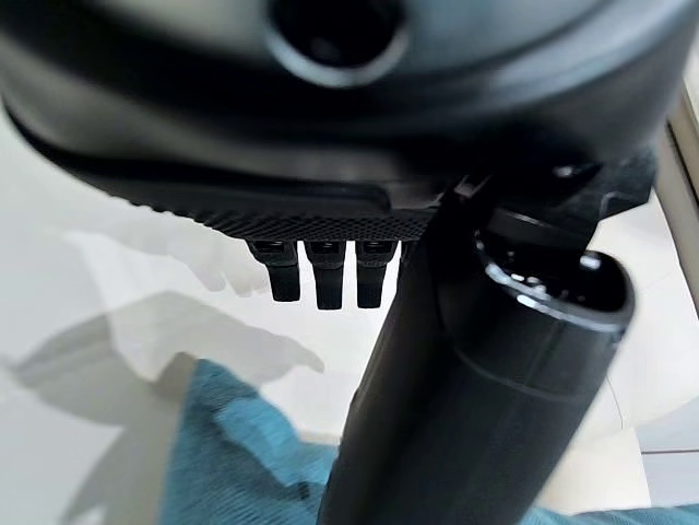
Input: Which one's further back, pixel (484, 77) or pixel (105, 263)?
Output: pixel (105, 263)
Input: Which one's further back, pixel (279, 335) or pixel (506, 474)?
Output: pixel (279, 335)
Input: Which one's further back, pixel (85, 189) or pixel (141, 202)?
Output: pixel (85, 189)
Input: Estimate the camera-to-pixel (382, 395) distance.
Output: ~7.5 cm
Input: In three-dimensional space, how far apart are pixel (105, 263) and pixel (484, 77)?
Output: ~20.7 cm
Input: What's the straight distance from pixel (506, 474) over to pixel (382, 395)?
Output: ~2.8 cm
